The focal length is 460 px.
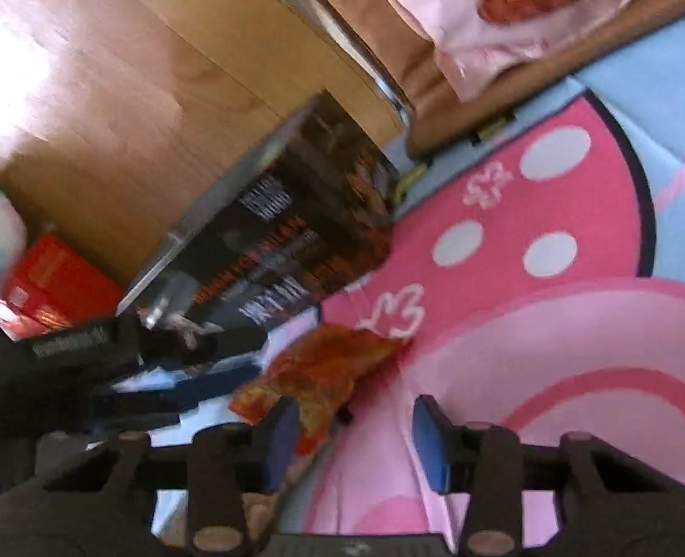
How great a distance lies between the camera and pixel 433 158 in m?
0.307

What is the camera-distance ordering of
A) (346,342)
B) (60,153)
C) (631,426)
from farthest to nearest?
(60,153), (346,342), (631,426)

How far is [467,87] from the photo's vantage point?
32.7cm

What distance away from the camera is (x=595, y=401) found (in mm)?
120

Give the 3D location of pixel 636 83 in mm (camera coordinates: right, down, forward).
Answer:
(154, -105, 193)

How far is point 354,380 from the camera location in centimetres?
19.2

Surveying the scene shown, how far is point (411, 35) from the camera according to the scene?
37.2 centimetres

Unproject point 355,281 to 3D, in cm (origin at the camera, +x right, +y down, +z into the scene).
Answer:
(0.8, 0.2, 27.0)

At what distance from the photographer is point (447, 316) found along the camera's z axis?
0.192 metres

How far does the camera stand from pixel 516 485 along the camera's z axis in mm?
68

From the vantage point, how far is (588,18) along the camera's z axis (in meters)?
0.256

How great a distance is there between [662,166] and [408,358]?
0.446 ft

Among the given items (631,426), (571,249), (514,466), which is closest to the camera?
(514,466)

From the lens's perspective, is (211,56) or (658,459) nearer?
(658,459)

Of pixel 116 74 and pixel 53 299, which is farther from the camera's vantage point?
pixel 53 299

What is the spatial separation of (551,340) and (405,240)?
128mm

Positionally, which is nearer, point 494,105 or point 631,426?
point 631,426

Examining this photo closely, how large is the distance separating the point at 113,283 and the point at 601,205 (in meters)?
0.599

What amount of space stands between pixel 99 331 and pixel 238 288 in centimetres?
12.0

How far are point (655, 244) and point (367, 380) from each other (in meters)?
0.132

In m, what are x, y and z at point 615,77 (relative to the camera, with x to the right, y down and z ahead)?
(0.152, -0.115, 0.209)

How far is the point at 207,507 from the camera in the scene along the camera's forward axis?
6.4cm

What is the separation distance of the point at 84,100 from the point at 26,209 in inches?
8.45
